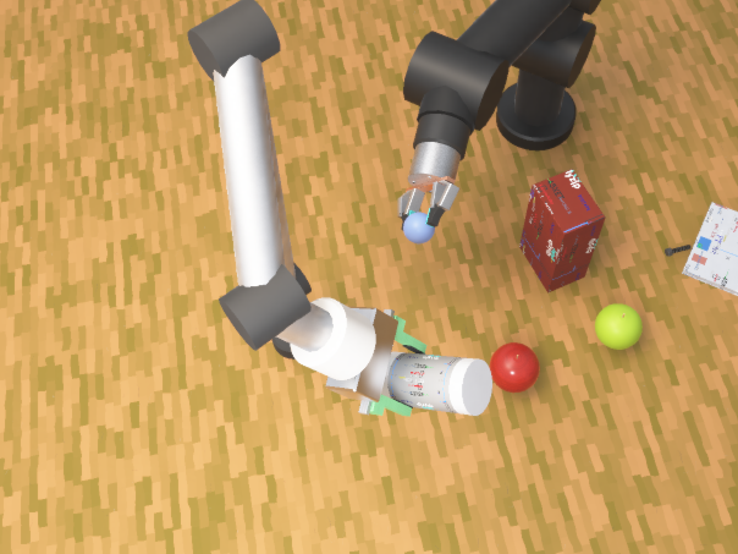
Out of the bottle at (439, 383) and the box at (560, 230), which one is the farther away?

the box

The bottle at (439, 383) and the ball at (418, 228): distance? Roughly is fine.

about 1 ft

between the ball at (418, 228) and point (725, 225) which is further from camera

point (725, 225)

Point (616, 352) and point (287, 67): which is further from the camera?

point (287, 67)

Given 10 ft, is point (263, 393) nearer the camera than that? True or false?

true

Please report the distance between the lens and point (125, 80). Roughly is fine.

about 5 ft

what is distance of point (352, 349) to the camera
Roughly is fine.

about 3 ft

